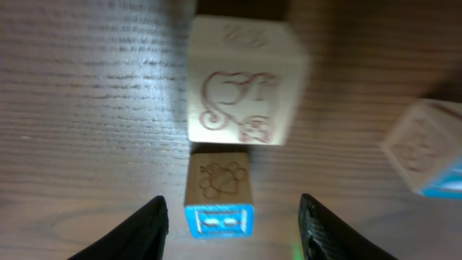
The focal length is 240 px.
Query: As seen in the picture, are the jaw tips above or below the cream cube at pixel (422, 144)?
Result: below
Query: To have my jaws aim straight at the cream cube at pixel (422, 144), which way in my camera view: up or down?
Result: up
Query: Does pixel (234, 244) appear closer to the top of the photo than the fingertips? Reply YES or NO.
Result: NO
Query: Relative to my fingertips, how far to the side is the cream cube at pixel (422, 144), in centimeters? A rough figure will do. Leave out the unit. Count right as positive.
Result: 8
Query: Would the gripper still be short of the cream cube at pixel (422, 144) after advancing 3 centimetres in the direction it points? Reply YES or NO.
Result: NO
